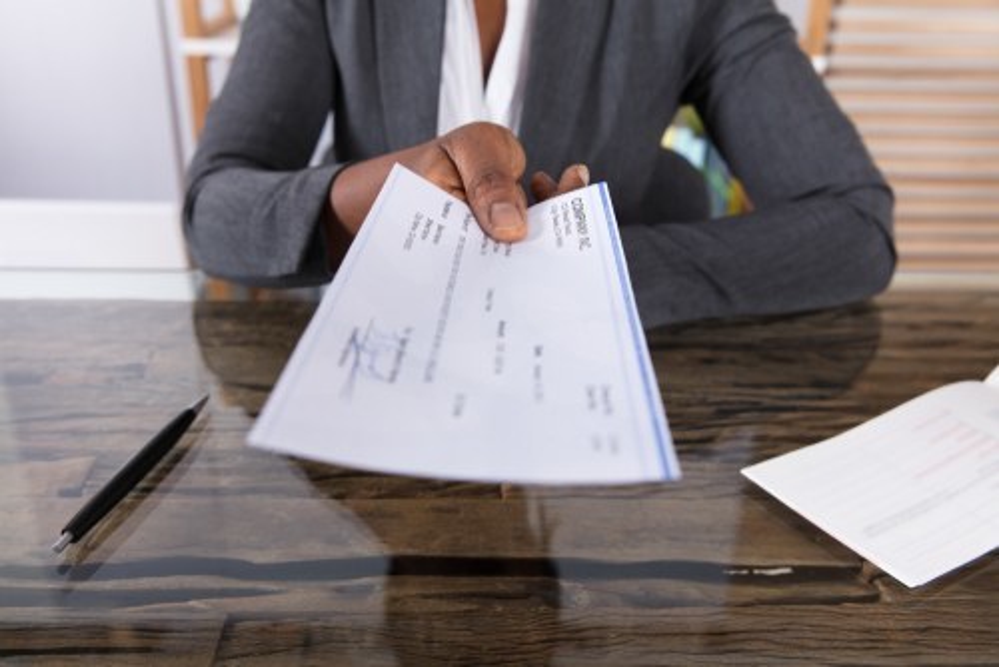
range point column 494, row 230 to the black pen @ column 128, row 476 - 22 cm
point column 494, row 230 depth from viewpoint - 68 cm
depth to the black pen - 70 cm
